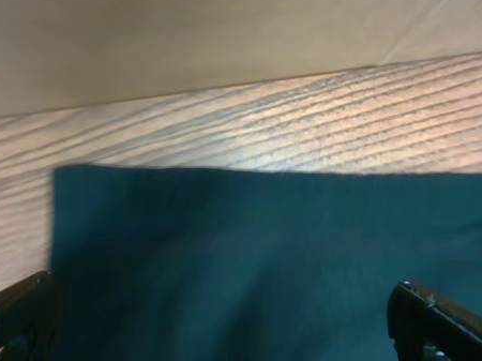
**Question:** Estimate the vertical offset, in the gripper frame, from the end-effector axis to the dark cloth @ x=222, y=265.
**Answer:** down 2.5 inches

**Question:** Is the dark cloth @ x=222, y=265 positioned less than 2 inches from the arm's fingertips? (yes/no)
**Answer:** no

